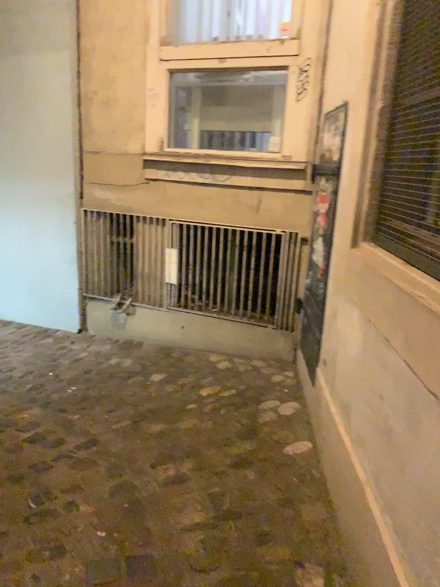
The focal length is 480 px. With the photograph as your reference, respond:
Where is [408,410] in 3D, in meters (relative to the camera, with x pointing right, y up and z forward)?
(0.43, -0.28, 1.10)

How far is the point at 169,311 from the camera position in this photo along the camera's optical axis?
10.6 feet

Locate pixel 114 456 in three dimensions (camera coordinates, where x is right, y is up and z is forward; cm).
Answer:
(-44, -72, 205)

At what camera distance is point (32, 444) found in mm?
2117

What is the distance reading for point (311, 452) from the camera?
206 cm

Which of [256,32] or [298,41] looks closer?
[298,41]

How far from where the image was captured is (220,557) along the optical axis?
1.54m

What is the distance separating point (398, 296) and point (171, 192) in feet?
6.71

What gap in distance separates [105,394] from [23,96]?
2.17m

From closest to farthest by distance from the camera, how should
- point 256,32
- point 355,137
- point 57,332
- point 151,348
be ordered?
1. point 355,137
2. point 256,32
3. point 151,348
4. point 57,332

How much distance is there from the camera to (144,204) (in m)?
3.12

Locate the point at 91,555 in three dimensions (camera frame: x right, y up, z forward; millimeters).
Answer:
(-401, -843, 1527)

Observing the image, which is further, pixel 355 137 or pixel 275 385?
pixel 275 385

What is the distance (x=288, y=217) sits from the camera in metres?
2.73

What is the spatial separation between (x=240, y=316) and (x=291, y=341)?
349 millimetres

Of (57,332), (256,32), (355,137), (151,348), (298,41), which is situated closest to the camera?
(355,137)

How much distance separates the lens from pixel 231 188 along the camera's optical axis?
2832mm

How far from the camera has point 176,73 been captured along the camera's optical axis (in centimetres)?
289

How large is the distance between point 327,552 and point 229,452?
2.07 feet

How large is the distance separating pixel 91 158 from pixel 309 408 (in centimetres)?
212

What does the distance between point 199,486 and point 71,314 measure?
2.05 metres

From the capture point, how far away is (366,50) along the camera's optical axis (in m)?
1.69

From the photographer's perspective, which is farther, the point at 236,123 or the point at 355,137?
the point at 236,123
